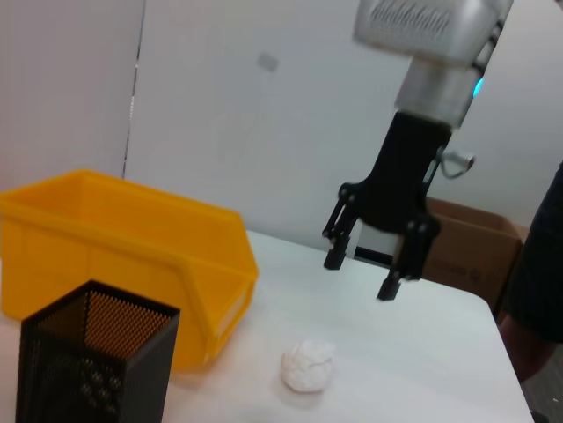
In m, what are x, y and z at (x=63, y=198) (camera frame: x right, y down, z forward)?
(-0.213, -0.015, 0.544)

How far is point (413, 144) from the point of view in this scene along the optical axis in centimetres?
38.3

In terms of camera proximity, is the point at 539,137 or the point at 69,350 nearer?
the point at 69,350

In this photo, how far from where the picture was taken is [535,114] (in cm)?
263.6

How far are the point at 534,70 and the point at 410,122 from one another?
2.543m

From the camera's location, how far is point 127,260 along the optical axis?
439 mm

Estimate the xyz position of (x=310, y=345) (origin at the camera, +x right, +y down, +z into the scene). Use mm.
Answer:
(32, 120, 490)

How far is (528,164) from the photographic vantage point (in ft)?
8.913

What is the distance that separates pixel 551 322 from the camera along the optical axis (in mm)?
1231

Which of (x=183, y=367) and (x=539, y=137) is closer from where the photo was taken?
(x=183, y=367)

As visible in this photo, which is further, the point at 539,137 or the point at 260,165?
the point at 539,137

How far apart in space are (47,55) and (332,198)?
0.445m

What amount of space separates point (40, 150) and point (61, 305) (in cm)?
34.0

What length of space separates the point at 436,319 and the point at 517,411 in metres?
0.169

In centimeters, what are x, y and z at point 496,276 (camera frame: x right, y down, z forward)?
(100.7, 28.4, 246.6)

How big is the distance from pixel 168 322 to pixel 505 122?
2655 mm

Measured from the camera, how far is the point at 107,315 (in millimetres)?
382

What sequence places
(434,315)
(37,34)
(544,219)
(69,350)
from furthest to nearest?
(544,219) > (434,315) > (37,34) > (69,350)

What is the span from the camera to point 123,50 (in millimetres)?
766

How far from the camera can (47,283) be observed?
46.7cm

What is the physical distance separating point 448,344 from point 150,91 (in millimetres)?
555

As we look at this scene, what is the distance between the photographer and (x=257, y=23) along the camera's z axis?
779 mm

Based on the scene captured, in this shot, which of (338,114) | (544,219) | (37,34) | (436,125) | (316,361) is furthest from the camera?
(544,219)
